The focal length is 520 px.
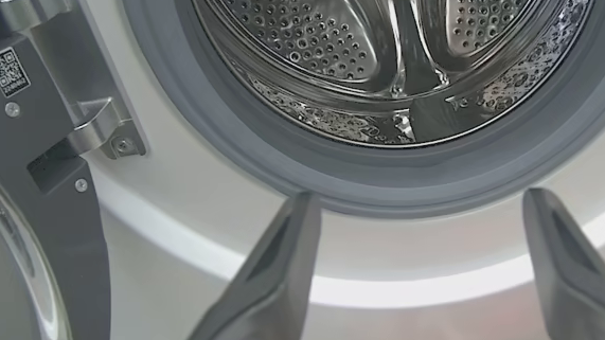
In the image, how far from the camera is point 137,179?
362 millimetres

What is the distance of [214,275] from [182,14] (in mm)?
183

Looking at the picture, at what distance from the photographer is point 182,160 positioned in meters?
0.356

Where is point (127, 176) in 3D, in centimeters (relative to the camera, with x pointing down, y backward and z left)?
(0.4, -36.1, 10.8)

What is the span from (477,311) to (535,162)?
0.447ft

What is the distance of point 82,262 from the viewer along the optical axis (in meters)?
0.301

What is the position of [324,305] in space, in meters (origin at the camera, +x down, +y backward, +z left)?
(0.102, -0.405, -0.018)

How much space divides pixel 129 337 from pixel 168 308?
0.045m

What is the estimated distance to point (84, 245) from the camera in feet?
0.991

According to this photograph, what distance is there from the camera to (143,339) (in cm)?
43.3

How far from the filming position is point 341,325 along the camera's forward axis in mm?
417

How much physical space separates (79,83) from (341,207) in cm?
17.8

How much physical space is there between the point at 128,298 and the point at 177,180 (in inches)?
3.93

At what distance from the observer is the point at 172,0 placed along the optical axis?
0.291 m

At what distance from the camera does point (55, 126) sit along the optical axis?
28.1 cm

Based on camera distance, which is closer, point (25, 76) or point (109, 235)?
point (25, 76)

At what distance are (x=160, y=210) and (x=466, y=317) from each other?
0.240 m

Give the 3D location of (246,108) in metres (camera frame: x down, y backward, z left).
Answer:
(-0.039, -0.347, 0.035)

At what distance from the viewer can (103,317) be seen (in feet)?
1.041
